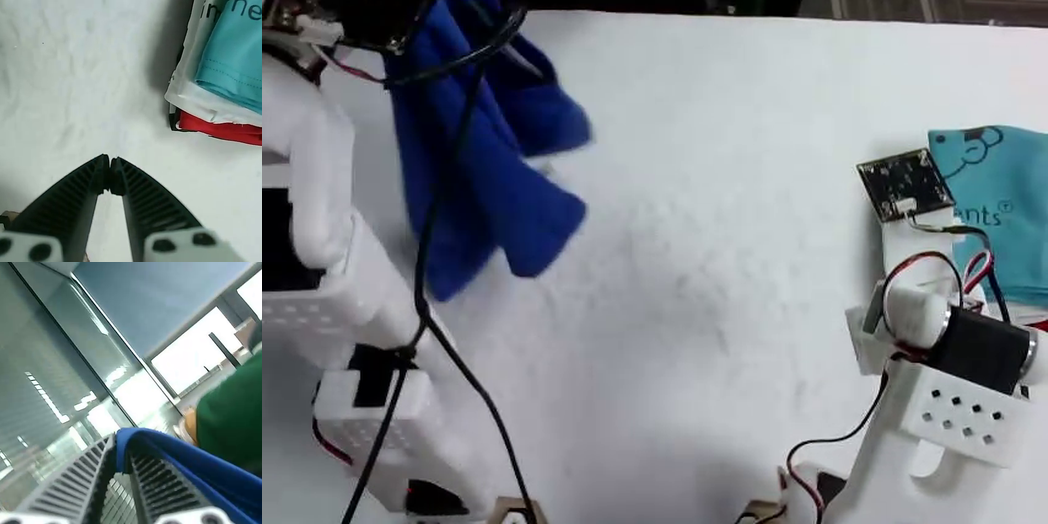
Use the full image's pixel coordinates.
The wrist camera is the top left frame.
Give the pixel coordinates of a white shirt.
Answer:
(190,92)

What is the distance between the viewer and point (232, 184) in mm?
294

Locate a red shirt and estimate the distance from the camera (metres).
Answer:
(234, 131), 0.245 metres

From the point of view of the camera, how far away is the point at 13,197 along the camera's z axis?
244mm

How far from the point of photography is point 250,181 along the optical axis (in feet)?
0.978

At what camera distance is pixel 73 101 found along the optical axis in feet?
0.798

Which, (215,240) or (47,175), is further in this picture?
(47,175)

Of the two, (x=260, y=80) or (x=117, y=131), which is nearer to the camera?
(x=260, y=80)

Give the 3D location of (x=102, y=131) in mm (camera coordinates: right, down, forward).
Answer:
(-30, 0, 253)

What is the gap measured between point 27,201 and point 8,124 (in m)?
0.080

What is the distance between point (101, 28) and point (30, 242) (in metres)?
0.213

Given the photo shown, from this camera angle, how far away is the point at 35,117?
9.38 inches

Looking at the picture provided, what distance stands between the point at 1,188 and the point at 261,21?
0.274 m

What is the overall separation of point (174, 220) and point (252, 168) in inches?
9.66

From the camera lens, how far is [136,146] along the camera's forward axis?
26.3 centimetres

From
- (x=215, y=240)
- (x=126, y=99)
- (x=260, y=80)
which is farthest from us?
(x=126, y=99)

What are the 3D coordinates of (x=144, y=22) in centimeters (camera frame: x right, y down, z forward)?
(1.3, -10.8, 24.7)

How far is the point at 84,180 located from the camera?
0.368ft

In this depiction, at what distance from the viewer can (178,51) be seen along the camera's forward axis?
0.847 ft
